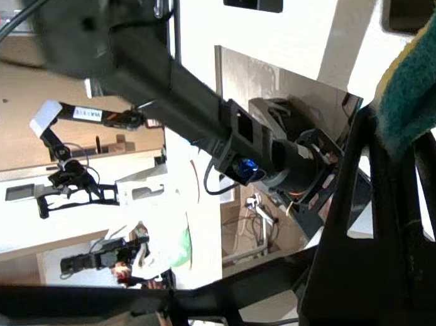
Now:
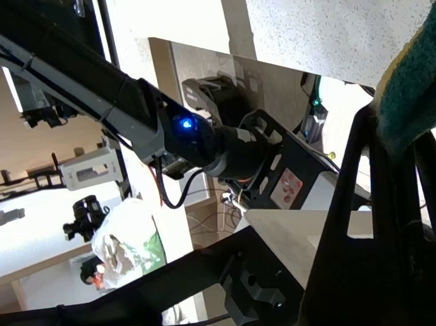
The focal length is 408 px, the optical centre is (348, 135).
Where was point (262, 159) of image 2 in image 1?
[316, 176]
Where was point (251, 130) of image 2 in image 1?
[309, 147]
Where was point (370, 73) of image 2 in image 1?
out of view
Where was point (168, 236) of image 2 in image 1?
[199, 233]
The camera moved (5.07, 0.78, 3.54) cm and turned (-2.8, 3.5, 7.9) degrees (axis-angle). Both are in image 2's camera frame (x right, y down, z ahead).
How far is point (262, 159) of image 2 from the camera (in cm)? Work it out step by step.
Same point in image 1: (316, 176)
Lens distortion: small
Corrected for the turn = (316, 176) rotated by (2.8, -3.5, -7.9) degrees = (296, 162)
Shift in x = 296 - 262 = 34 px
Pixels from centre = 296 - 348 = -52 px
Depth = (focal length · move right - pixels from centre · move ahead) / shift = (408 · 5.07 - (-52) · 3.54) / 34 = (2068.56 - (-184.08)) / 34 = 2252.64 / 34 = 66.3 cm
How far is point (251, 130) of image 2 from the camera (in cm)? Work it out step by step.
Same point in image 1: (309, 147)
Lens distortion: small
Corrected for the turn = (309, 147) rotated by (2.8, -3.5, -7.9) degrees = (284, 134)
Shift in x = 284 - 251 = 33 px
Pixels from centre = 284 - 348 = -64 px
Depth = (focal length · move right - pixels from centre · move ahead) / shift = (408 · 5.07 - (-64) · 3.54) / 33 = (2068.56 - (-226.56)) / 33 = 2295.12 / 33 = 69.5 cm
